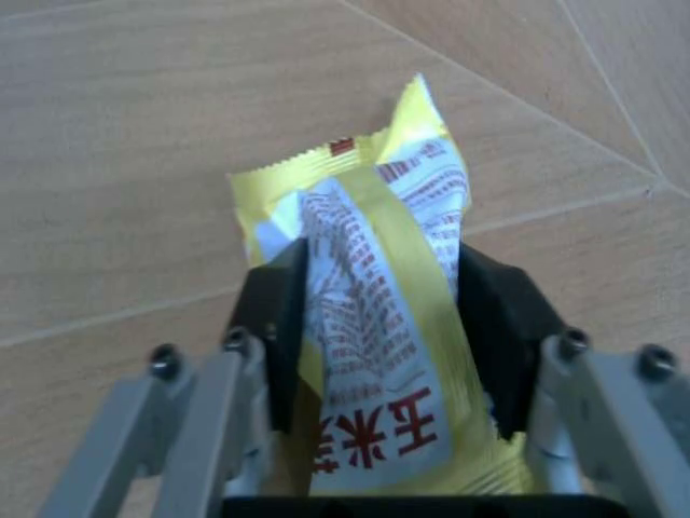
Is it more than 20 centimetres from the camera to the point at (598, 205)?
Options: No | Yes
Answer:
No
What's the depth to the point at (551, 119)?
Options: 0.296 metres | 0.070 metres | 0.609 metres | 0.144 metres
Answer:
0.144 metres
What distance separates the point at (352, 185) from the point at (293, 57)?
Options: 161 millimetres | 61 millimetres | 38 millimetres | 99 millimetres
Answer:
61 millimetres
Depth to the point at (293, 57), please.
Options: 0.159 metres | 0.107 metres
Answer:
0.159 metres
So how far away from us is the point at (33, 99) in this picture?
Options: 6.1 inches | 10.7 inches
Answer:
6.1 inches
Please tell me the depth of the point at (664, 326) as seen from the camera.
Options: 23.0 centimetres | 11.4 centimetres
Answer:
11.4 centimetres
